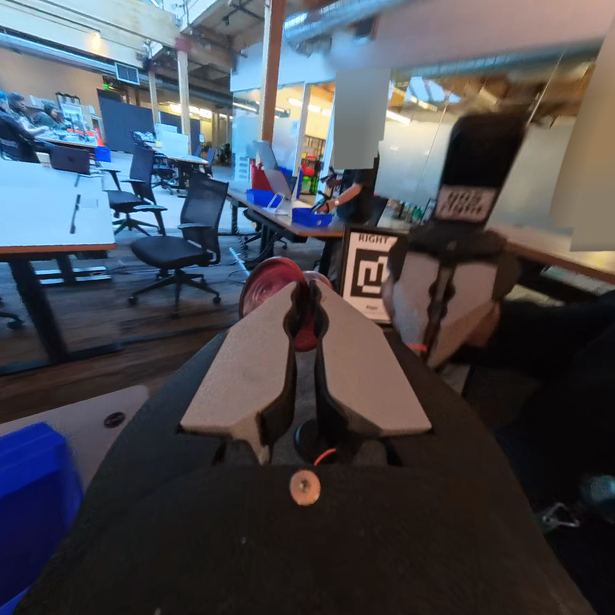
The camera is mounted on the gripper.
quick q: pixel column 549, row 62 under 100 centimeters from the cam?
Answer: nope
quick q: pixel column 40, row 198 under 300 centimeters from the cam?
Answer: yep
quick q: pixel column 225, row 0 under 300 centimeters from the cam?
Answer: nope
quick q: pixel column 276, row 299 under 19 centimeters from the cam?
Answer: yep
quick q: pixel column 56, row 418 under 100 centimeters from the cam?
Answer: yep
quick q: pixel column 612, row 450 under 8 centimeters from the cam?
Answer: nope
